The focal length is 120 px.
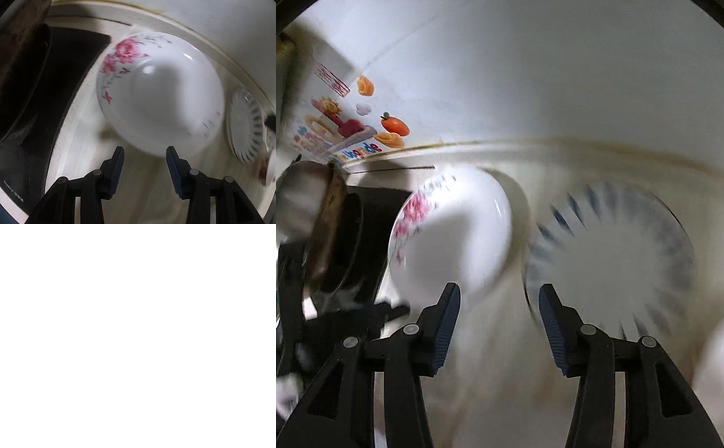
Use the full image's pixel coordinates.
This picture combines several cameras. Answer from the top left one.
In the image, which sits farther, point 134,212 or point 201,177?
point 134,212

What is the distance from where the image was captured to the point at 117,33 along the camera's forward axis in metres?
0.228

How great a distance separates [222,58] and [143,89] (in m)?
0.234

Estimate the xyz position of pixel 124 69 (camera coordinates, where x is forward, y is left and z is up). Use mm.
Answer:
(188, 22, 69)

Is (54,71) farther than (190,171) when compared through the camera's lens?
Yes

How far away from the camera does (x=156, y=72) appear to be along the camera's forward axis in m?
0.209

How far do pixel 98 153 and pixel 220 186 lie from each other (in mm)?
169

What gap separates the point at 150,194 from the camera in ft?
0.568

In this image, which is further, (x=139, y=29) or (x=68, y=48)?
(x=139, y=29)

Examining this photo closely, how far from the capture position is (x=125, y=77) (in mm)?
190

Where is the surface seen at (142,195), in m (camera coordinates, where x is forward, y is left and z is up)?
(0.170, -0.005, -0.141)

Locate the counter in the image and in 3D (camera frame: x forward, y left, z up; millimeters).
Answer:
(143, 200), at (168, -8, -152)

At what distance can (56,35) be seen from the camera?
0.196 meters

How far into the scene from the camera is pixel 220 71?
10.22 inches

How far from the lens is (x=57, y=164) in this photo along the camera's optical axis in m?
0.155

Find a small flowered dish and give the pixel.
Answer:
[245,125]

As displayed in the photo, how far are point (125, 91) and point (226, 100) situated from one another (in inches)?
9.38

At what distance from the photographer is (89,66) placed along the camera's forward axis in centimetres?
19.8

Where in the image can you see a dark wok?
[15,62]

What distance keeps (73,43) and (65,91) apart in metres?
0.114
